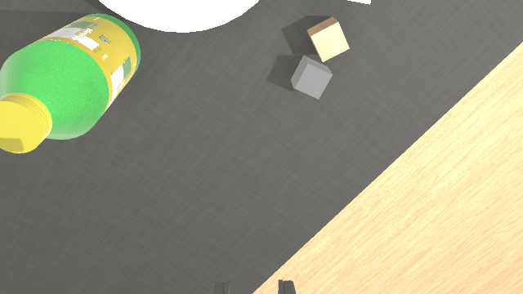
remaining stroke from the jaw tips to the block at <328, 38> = 24 centimeters.
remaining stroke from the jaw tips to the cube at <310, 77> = 24 centimeters.
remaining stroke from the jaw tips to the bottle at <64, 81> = 13 centimeters.
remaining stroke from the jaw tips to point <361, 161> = 27 centimeters.
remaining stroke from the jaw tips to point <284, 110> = 26 centimeters.
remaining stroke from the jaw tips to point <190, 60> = 26 centimeters.
